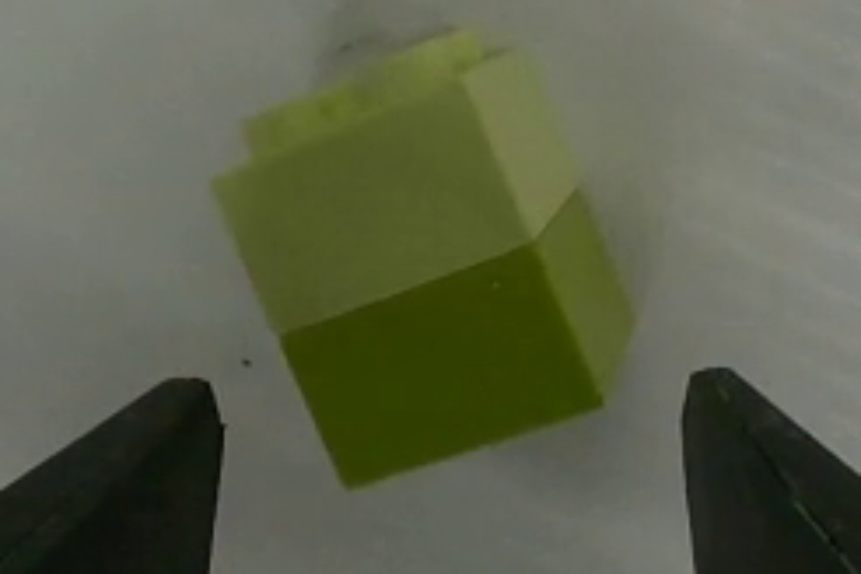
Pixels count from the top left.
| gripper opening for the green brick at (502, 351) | 1.9 cm |
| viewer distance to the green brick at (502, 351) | 14.8 cm |
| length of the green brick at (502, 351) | 4.0 cm |
